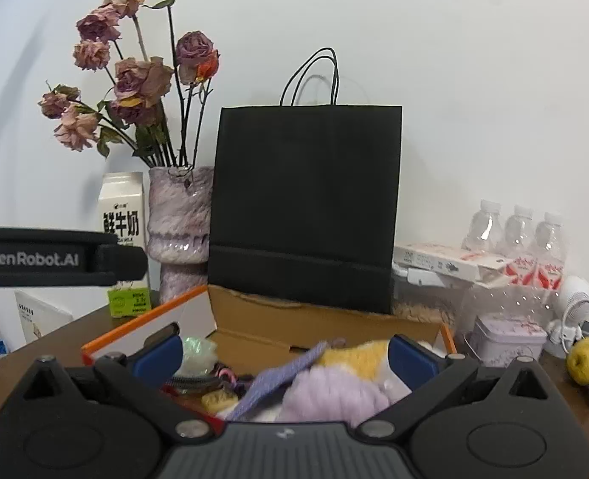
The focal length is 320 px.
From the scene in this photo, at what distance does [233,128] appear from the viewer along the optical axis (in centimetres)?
42.2

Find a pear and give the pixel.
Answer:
(587, 359)

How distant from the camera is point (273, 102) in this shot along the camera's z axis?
20.09 inches

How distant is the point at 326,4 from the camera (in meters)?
0.452

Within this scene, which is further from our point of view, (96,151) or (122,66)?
(96,151)

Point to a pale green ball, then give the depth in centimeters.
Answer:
(198,350), 29.8 centimeters

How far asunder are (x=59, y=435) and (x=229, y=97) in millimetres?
577

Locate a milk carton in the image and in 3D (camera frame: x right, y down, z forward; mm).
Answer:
[122,219], at (-267, -35, 441)

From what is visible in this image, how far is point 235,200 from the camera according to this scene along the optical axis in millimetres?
433

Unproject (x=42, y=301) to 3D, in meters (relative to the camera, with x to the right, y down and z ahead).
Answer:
(-0.848, 0.190, 0.796)

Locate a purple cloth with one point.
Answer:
(281, 374)

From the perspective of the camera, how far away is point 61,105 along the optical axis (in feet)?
1.397

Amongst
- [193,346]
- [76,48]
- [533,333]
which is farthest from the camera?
[76,48]

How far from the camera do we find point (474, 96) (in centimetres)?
41.8

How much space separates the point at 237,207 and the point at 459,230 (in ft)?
1.140

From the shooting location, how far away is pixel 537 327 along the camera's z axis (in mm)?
343

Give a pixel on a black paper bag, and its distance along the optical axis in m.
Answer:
(307, 206), 0.405 m

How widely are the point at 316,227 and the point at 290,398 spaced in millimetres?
250

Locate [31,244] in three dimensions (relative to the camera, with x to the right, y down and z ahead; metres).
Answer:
(-0.085, 0.000, 0.076)

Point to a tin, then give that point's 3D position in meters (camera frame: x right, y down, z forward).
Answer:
(506, 338), at (0.282, 0.124, 0.333)

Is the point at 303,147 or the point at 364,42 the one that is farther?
the point at 364,42

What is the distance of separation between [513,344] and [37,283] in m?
0.470

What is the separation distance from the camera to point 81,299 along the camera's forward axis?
0.724 metres
